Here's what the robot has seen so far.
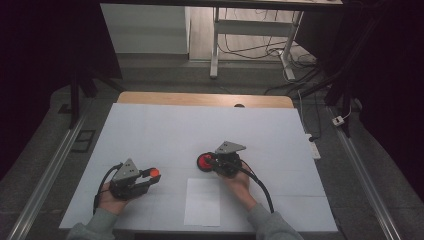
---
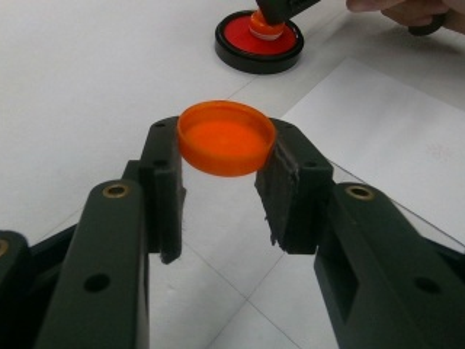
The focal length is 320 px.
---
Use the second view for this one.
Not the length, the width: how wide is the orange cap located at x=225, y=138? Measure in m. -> 0.031
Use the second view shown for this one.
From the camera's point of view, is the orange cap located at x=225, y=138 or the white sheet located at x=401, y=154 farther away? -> white sheet
